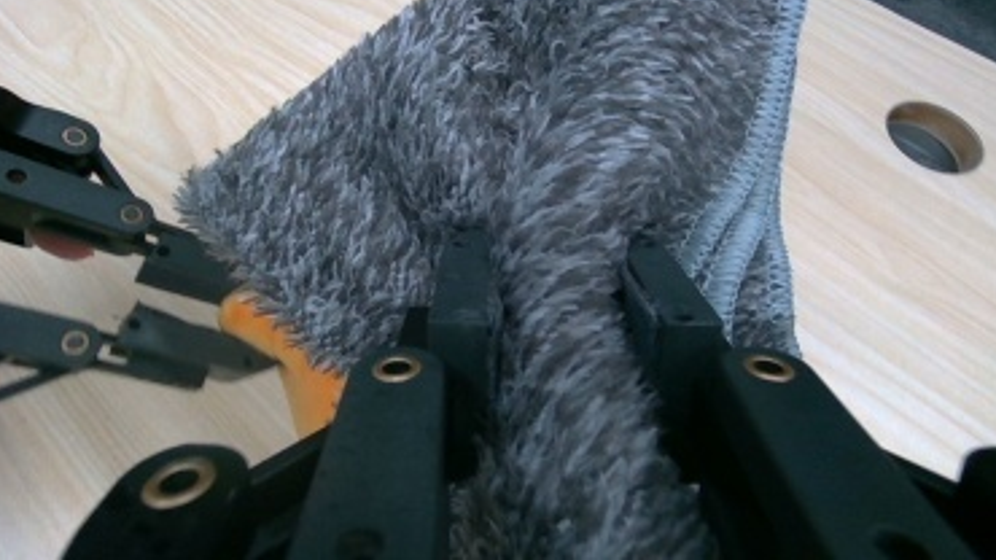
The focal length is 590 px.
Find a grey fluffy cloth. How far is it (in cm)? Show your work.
Location: (553, 111)
Edges: (196, 229), (785, 251)
Span in the image = sqrt((785 - 196)**2 + (251 - 229)**2) = 589 px
Actual span ~ 11.5 cm
Depth = focal length * actual span / span in the image = 590 * 11.5 / 589 = 11.5 cm
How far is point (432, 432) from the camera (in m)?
0.060
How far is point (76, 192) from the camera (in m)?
0.135
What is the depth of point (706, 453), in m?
0.072
